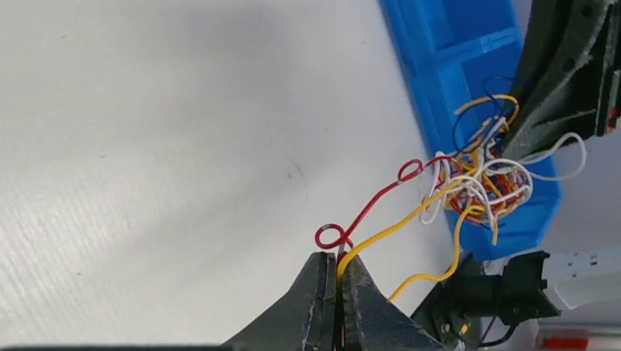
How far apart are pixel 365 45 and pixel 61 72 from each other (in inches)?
15.71

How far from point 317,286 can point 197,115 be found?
338 millimetres

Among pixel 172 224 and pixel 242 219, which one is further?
pixel 242 219

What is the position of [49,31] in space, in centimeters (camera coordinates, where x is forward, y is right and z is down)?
(34.5, -18.0, -10.0)

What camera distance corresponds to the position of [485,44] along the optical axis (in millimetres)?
656

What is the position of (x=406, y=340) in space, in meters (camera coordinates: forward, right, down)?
(0.074, 0.016, 0.027)

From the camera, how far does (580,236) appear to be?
2.861 ft

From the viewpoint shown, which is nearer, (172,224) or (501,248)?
(172,224)

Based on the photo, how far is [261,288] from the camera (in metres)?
0.434

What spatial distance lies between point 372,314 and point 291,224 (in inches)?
15.30

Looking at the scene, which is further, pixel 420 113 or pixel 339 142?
pixel 420 113

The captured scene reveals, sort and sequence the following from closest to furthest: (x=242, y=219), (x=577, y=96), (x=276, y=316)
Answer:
(x=276, y=316), (x=577, y=96), (x=242, y=219)

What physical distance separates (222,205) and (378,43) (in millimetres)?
368

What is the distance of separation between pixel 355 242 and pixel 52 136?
0.327 metres

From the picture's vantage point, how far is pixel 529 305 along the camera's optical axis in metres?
0.613

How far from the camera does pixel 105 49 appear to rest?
0.372 metres

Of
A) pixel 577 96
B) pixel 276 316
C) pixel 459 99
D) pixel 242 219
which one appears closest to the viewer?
pixel 276 316

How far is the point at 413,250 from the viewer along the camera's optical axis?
0.638 metres

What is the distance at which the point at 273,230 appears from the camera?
45.8 cm

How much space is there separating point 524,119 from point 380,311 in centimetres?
26.6

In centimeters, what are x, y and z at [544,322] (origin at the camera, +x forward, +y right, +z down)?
(91.1, 47.8, 29.9)

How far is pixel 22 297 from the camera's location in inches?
11.75

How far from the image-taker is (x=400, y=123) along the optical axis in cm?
67.1
